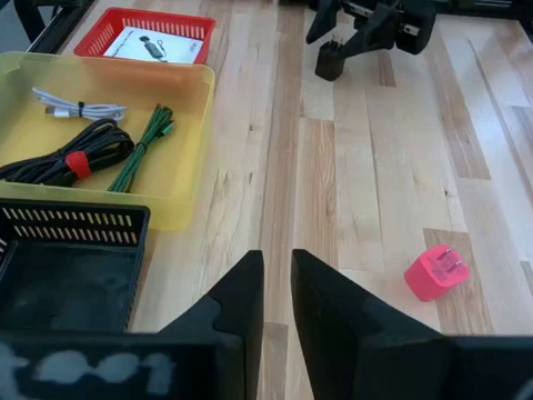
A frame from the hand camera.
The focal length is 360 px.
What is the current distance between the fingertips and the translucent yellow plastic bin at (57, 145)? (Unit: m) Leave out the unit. 0.391
